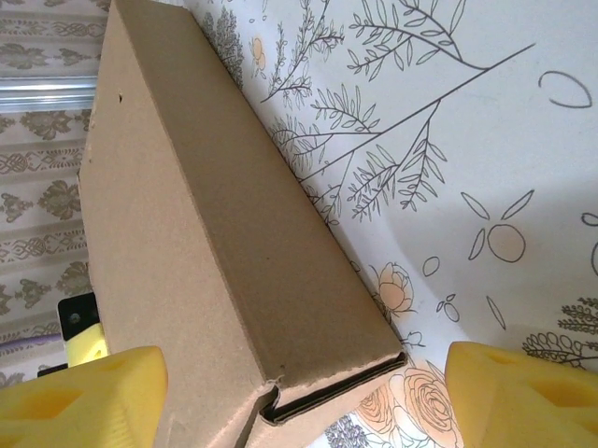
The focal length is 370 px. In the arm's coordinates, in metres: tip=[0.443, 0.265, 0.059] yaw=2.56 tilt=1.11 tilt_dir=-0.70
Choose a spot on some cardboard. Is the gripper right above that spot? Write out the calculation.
Cardboard: at (219, 268)
Spot straight below the gripper: (430, 317)
Error right in the image ≈ -0.035 m
Error up in the image ≈ 0.014 m
Image right, in the arm's axes = (cos(yaw), sin(yaw)) = (cos(2.56), sin(2.56)) = (-0.836, 0.549)
Image up, in the arm's axes = (-sin(yaw), cos(yaw)) = (-0.549, -0.836)
Move = error right * image right + error up * image up = -0.035 * (-0.836, 0.549) + 0.014 * (-0.549, -0.836) = (0.022, -0.031) m
Goal = tip + move = (0.443, 0.265) + (0.022, -0.031) = (0.465, 0.234) m
Length of the move = sqrt(0.022^2 + (-0.031)^2) = 0.038 m
Lined up (within 0.02 m)? 0.038 >= 0.02, so no
